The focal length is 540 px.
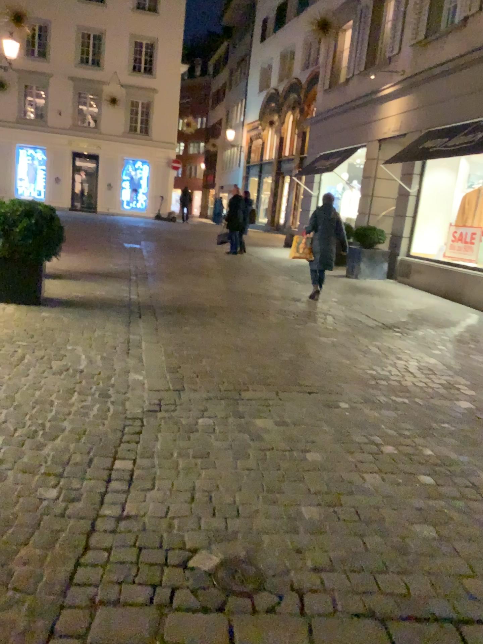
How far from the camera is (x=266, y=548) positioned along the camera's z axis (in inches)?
79.9

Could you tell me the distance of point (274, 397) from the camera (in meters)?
3.61

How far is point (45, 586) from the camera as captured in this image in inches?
68.3

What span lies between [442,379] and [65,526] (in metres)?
3.29

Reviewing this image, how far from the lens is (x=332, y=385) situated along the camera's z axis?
3986 millimetres

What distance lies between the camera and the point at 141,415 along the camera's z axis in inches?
123

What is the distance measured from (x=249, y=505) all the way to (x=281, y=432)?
0.80m

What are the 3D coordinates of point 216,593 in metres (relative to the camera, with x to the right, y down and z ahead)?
(-0.08, 0.92, 1.78)

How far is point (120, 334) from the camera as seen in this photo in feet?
15.4

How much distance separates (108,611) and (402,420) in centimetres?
230

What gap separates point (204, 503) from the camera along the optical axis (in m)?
2.29

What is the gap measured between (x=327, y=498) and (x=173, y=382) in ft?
5.21

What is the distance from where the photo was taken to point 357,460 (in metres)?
2.80

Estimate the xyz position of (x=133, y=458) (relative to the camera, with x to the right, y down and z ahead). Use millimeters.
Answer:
(-523, 696, 2615)

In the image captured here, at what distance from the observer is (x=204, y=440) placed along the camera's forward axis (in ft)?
9.47

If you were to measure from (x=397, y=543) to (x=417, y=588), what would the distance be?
0.26 m

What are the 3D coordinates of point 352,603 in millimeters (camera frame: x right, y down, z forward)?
(372, 962, 1787)

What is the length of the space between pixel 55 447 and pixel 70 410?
0.46 m
